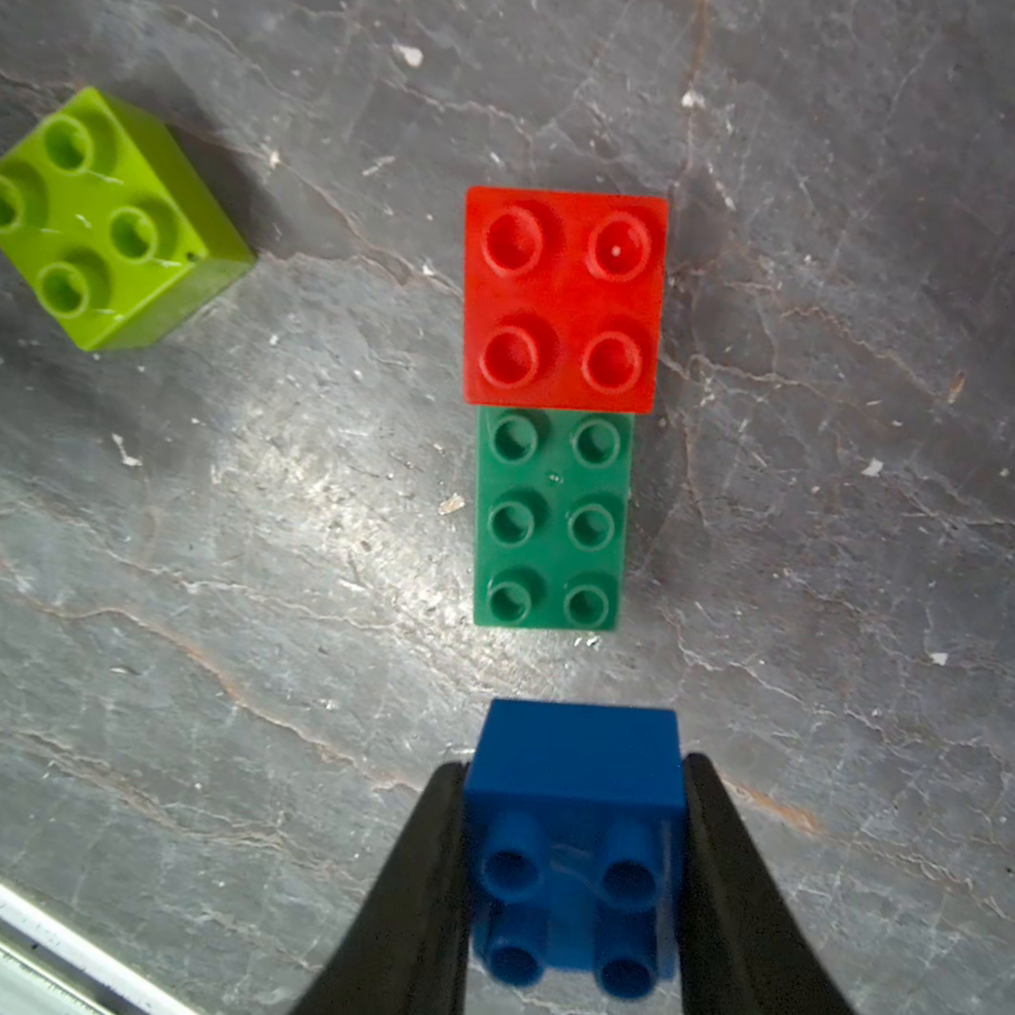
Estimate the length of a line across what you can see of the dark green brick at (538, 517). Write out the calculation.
Real span: about 3.0 cm
Edge pixels: (476, 515), (625, 522)
Span in pixels = sqrt((625 - 476)^2 + (522 - 515)^2) = 149 px
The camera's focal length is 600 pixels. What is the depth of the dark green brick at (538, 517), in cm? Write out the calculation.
Depth = focal length * real span / span in pixels = 600 * 3.0 / 149 = 12.1 cm
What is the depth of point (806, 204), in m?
0.129
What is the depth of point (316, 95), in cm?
12.2
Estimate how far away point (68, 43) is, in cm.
11.9
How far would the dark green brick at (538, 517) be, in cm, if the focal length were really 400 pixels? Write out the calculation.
Depth = focal length * real span / span in pixels = 400 * 3.0 / 149 = 8.1 cm
